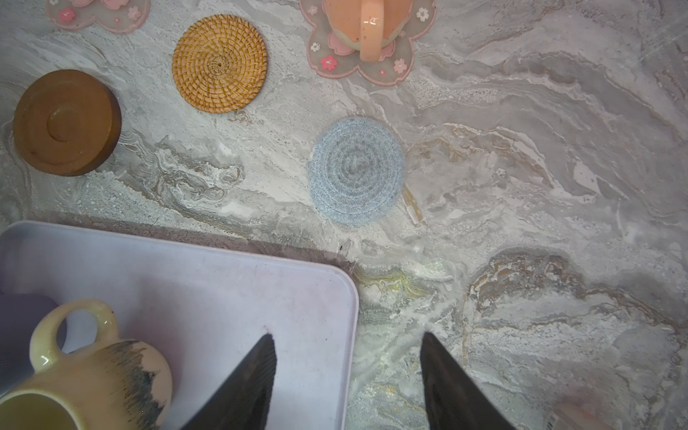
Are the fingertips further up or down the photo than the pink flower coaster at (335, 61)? In the photo, the fingertips appear further down.
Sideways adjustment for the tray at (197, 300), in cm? About 15.5 cm to the left, I think.
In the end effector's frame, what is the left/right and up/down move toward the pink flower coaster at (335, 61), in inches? The in-plane displacement from the gripper axis to the pink flower coaster at (335, 61) amounts to 0.5 in to the left and 4.2 in up.
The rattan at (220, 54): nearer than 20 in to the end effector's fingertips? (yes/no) Yes.
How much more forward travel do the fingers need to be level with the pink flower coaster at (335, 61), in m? The pink flower coaster at (335, 61) is 0.250 m ahead.
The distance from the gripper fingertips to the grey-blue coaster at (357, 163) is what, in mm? About 192 mm straight-line.
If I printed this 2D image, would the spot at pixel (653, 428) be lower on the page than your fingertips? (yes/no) Yes.
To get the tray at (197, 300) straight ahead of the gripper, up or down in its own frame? In the tool frame, pointing straight at the tray at (197, 300) requires the gripper to move down.
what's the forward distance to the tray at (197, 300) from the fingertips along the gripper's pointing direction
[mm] Roughly 123 mm.
